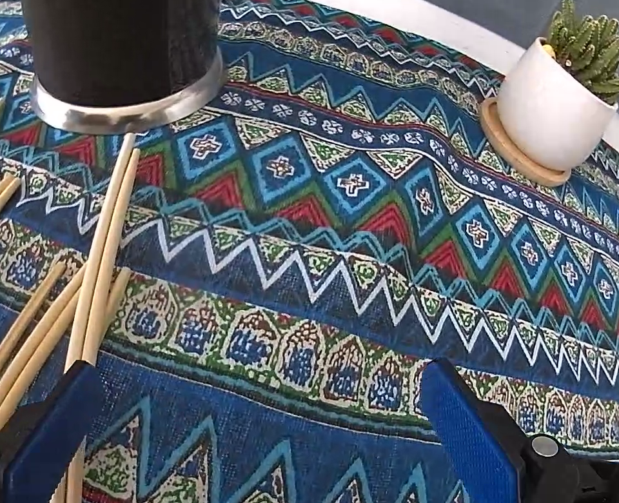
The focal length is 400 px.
So how far away from us is the spot at pixel 462,107 in this picture?
25.5 centimetres
what depth is the spot at pixel 500,131 at
24.0 centimetres
Is the spot at pixel 352,440 out past 20 centimetres from the camera?
no
